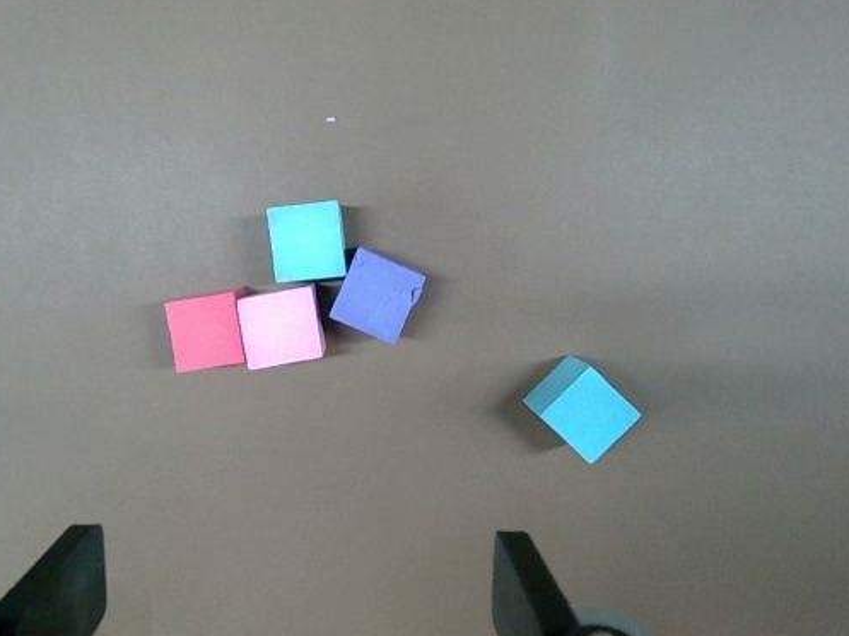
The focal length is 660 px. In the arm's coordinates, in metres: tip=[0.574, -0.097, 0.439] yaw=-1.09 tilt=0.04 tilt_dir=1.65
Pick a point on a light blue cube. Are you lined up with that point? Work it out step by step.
Light blue cube: pixel (573, 400)
Where the gripper would land: (349, 347)
Error right in the picture ~ 0.186 m
Error up in the picture ~ -0.042 m
Picture right, in the arm's axes = (cos(yaw), sin(yaw)) = (cos(-1.09), sin(-1.09)) = (0.462, -0.887)
Picture up, in the arm's axes = (-sin(yaw), cos(yaw)) = (0.887, 0.462)
Move = error right * picture right + error up * picture up = 0.186 * (0.462, -0.887) + (-0.042) * (0.887, 0.462) = (0.049, -0.184) m
New position = tip + move = (0.574, -0.097) + (0.049, -0.184) = (0.623, -0.281) m
Length of the move = sqrt(0.049**2 + (-0.184)**2) = 0.190 m
Lined up (within 0.02 m)? 0.190 >= 0.02, so no
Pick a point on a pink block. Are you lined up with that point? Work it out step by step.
Pink block: pixel (281, 325)
Where the gripper would land: (349, 347)
Error right in the picture ~ -0.055 m
Error up in the picture ~ 0.026 m
Picture right, in the arm's axes = (cos(yaw), sin(yaw)) = (cos(-1.09), sin(-1.09)) = (0.462, -0.887)
Picture up, in the arm's axes = (-sin(yaw), cos(yaw)) = (0.887, 0.462)
Move = error right * picture right + error up * picture up = -0.055 * (0.462, -0.887) + 0.026 * (0.887, 0.462) = (-0.002, 0.061) m
New position = tip + move = (0.574, -0.097) + (-0.002, 0.061) = (0.572, -0.036) m
Length of the move = sqrt((-0.002)**2 + 0.061**2) = 0.061 m
Lined up (within 0.02 m)? 0.061 >= 0.02, so no
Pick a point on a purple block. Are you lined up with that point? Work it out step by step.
Purple block: pixel (380, 291)
Where the gripper would land: (349, 347)
Error right in the picture ~ 0.028 m
Error up in the picture ~ 0.053 m
Picture right, in the arm's axes = (cos(yaw), sin(yaw)) = (cos(-1.09), sin(-1.09)) = (0.462, -0.887)
Picture up, in the arm's axes = (-sin(yaw), cos(yaw)) = (0.887, 0.462)
Move = error right * picture right + error up * picture up = 0.028 * (0.462, -0.887) + 0.053 * (0.887, 0.462) = (0.060, 0.000) m
New position = tip + move = (0.574, -0.097) + (0.060, 0.000) = (0.634, -0.097) m
Length of the move = sqrt(0.060**2 + 0.000**2) = 0.060 m
Lined up (within 0.02 m)? 0.060 >= 0.02, so no
